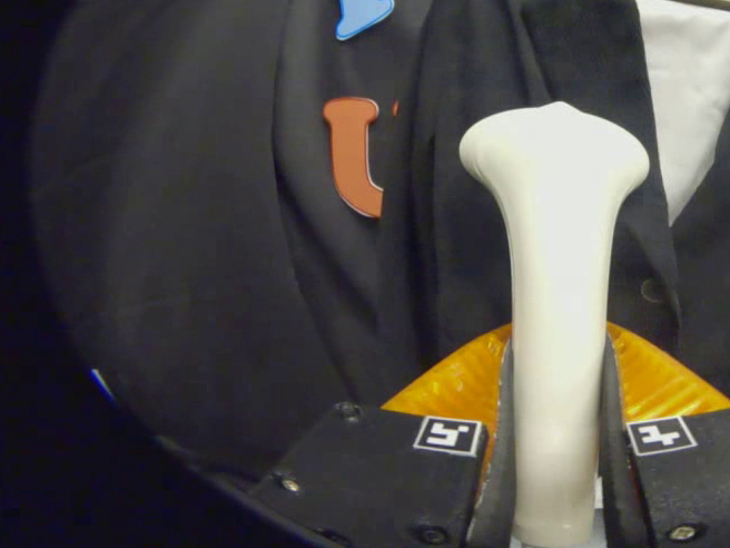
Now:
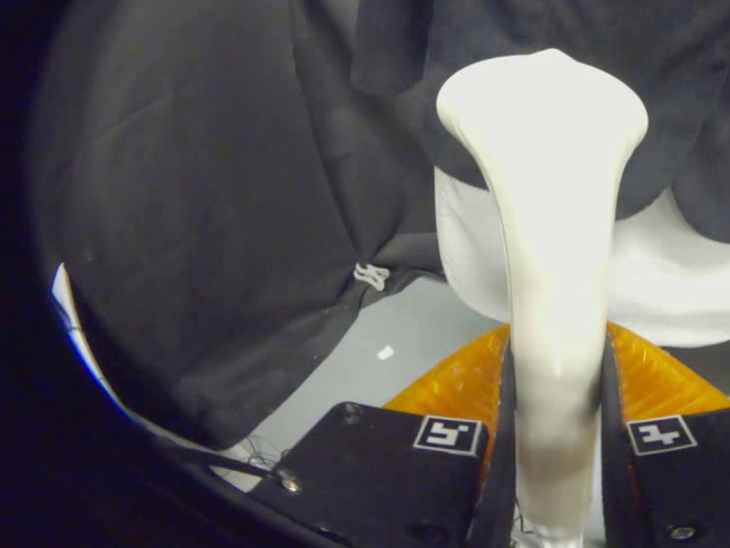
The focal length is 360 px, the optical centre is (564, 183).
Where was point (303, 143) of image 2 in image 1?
[313, 340]
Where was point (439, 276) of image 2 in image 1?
hidden
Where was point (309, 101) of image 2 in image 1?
[316, 308]
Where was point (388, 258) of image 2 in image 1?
hidden
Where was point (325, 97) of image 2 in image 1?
[330, 308]
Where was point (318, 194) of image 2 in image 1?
[330, 378]
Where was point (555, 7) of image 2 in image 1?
hidden
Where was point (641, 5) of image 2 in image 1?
hidden
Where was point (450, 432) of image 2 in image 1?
on the gripper
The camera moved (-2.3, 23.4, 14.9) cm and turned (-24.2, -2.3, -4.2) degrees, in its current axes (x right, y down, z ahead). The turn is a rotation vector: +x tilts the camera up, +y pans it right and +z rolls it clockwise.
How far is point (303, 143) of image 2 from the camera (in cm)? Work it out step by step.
In image 1: (313, 340)
Lens distortion: too large to triangulate
Estimated depth ≈ 75.7 cm
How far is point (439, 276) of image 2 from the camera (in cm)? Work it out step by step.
In image 1: hidden, so can't triangulate
Estimated depth ≈ 130.5 cm
